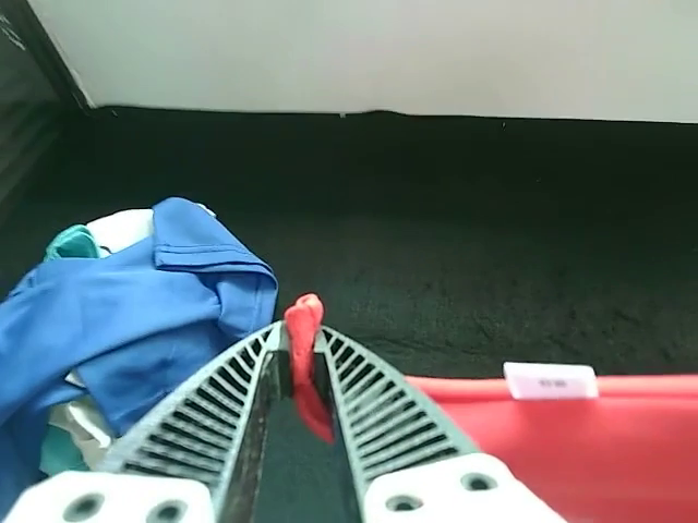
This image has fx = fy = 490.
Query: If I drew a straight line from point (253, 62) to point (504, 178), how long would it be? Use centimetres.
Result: Point (504, 178) lies at a distance from point (253, 62) of about 33.4 cm.
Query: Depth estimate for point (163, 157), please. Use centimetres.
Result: As far as I can tell, point (163, 157) is 65.3 cm from the camera.
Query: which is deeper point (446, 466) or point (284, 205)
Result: Of point (446, 466) and point (284, 205), the one with the larger depth is point (284, 205).
